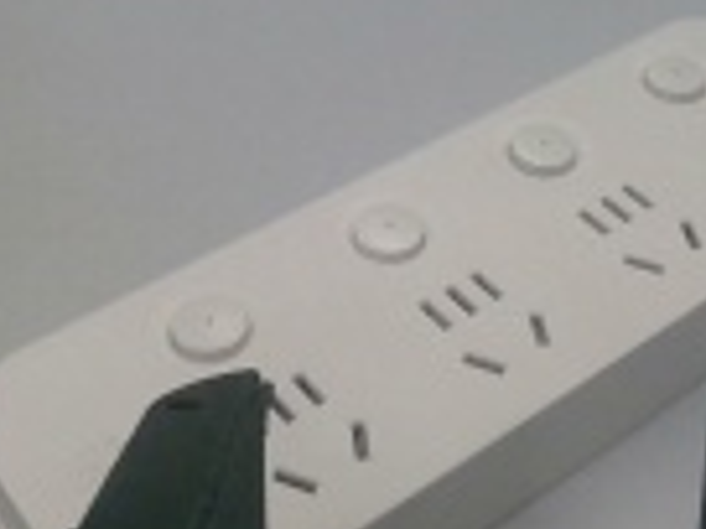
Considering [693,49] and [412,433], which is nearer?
[412,433]

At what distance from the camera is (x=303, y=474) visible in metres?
0.19

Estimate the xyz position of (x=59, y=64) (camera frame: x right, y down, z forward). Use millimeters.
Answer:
(-80, -54, 316)

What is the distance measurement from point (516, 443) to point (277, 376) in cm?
4.4

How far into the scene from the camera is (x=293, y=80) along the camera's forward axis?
313 mm

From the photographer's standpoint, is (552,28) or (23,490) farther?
(552,28)

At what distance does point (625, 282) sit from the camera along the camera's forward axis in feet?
0.72

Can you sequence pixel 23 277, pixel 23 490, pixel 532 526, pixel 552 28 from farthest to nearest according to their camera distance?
1. pixel 552 28
2. pixel 23 277
3. pixel 532 526
4. pixel 23 490

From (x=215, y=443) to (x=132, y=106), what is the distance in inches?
8.98

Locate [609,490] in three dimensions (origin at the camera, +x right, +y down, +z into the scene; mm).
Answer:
(52, 46, 224)

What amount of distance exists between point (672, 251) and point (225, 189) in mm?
112

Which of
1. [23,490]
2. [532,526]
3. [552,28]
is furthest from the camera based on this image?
[552,28]

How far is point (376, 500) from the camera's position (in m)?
0.18

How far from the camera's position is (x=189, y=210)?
27.8 centimetres

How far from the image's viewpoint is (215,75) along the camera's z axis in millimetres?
315

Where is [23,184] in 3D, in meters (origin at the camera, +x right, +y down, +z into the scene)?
(-0.081, -0.019, 0.282)

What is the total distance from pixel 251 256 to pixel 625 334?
0.240ft

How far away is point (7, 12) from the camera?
0.33 metres

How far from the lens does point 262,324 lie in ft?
0.69

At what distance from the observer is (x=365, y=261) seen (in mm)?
222

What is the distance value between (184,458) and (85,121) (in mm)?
227

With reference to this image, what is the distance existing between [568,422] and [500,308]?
25 millimetres

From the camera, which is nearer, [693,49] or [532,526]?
[532,526]
